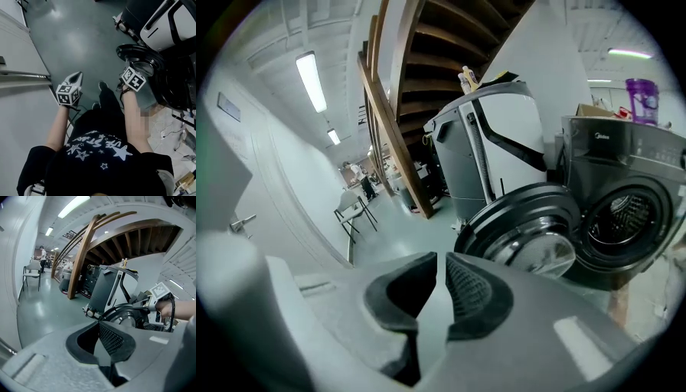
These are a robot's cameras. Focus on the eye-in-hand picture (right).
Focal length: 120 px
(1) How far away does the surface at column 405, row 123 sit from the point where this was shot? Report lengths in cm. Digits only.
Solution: 132.5
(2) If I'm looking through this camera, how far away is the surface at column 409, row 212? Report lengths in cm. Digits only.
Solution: 193.4
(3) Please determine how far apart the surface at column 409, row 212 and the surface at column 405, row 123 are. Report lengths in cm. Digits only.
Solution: 137.0
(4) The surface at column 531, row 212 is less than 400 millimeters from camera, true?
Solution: yes
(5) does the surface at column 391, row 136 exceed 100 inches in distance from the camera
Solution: no
